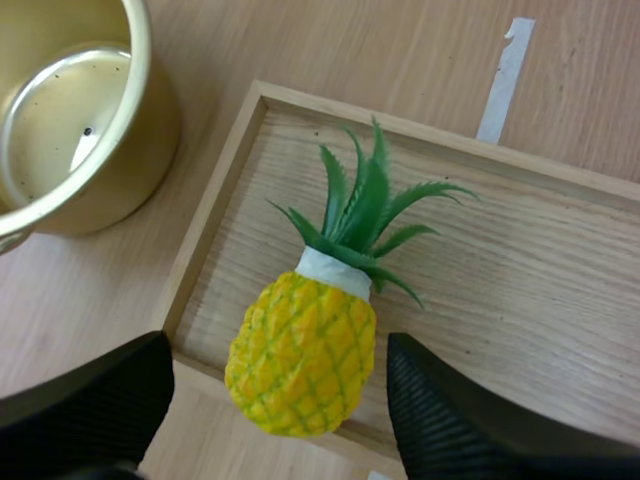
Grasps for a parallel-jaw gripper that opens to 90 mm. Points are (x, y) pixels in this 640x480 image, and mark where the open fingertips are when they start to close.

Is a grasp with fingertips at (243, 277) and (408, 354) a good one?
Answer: Yes

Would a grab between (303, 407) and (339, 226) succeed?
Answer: No

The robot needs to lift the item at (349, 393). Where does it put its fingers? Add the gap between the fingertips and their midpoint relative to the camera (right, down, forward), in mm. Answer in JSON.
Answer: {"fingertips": [[245, 259], [424, 332]], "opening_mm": 86, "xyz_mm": [4, 22, 172]}

